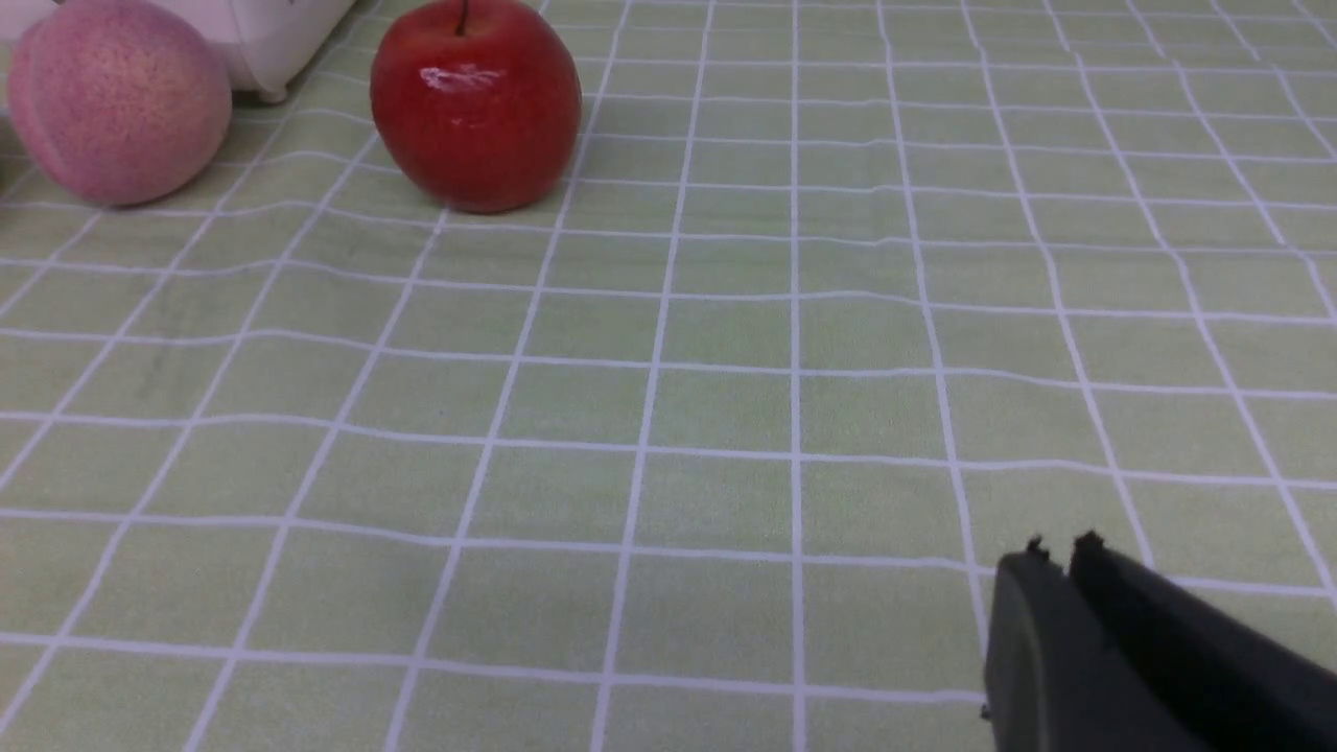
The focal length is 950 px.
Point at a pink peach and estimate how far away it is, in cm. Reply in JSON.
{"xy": [118, 74], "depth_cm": 35.5}
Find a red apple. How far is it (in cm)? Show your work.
Location: (475, 85)
Edges: (371, 106), (581, 106)
Span in pixels = 581 - 371 = 210 px
Physical span ~ 7.9 cm
Distance from the camera = focal length * physical span / span in pixels = 950 * 7.9 / 210 = 35.7 cm
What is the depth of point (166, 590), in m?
0.256
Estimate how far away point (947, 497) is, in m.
0.277
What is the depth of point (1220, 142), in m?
0.423
